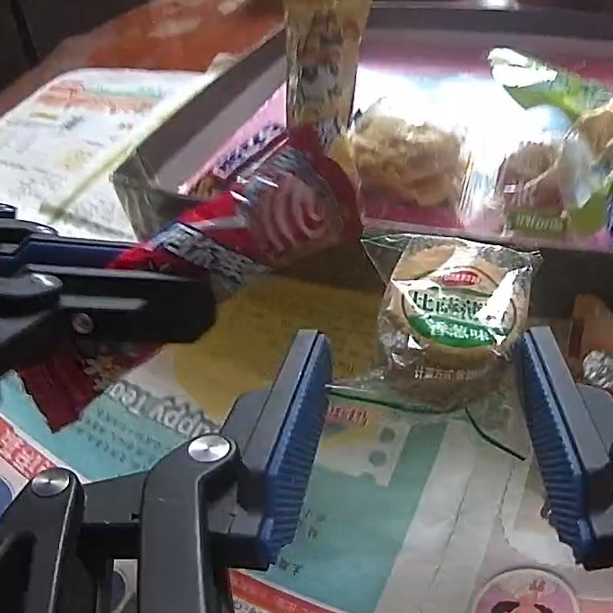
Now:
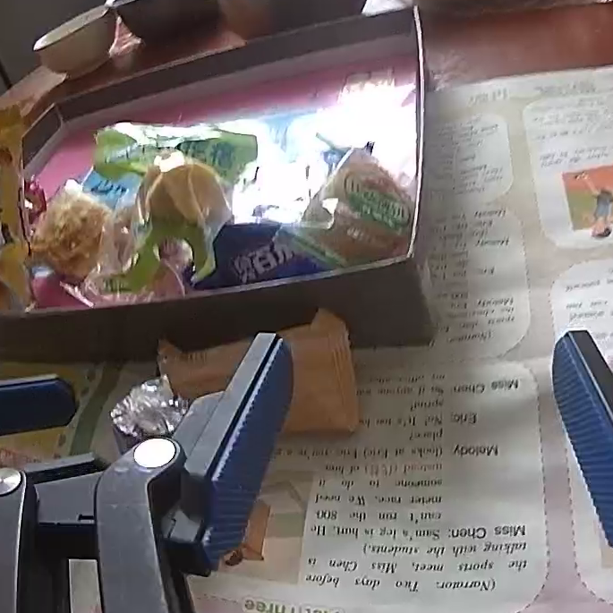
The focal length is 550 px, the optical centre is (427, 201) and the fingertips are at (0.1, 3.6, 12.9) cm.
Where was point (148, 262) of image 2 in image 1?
[597, 208]
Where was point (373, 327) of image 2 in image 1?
out of view
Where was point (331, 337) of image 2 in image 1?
out of view
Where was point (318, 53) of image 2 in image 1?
out of view
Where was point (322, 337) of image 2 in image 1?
out of view
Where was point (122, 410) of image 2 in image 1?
[598, 366]
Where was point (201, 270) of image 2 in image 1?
out of view
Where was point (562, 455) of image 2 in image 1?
out of view
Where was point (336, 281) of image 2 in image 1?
out of view
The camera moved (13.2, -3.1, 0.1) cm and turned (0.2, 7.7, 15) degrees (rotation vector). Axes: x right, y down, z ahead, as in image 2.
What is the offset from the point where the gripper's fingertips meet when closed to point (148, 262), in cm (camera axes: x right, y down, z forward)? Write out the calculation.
Match in image 1: (597, 208)
Lens distortion: too large to triangulate
Estimated depth ≈ 17.8 cm
Right of the camera ≈ -10.0 cm
Down from the camera ≈ 2.2 cm
From the fingertips = (right, down, depth) − fingertips = (-10.0, 2.2, 17.8) − (0.1, 3.6, 12.9) = (-10.1, -1.4, 4.9) cm
Between the fingers? no
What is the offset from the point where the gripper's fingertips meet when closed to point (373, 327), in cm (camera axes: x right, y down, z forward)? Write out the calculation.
Match in image 1: out of view, so can't triangulate
Estimated depth ≈ 17.9 cm
Right of the camera = (x − centre x) × depth ÷ focal length = (373 − 427) × 17.9 ÷ 550 = -1.8 cm
Down from the camera = (y − centre y) × depth ÷ focal length = (327 − 201) × 17.9 ÷ 550 = 4.1 cm
From the fingertips = (right, down, depth) − fingertips = (-1.8, 4.1, 17.9) − (0.1, 3.6, 12.9) = (-1.9, 0.5, 5.0) cm
Between the fingers? no
